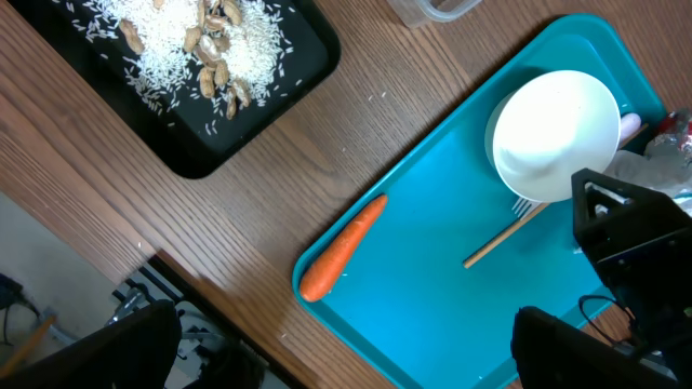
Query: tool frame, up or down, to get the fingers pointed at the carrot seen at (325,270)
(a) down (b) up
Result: (a)
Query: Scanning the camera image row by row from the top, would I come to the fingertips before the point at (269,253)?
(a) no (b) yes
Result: (a)
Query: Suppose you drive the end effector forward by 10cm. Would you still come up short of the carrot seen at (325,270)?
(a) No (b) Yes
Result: (b)
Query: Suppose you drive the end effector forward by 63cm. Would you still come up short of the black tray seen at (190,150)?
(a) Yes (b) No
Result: (b)
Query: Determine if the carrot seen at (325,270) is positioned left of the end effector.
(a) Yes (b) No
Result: (a)
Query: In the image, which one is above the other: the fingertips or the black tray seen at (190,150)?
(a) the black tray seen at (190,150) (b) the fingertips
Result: (a)
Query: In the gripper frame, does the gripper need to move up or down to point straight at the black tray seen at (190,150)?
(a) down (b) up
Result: (a)
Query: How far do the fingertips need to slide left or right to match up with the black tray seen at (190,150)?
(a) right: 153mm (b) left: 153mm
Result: (b)
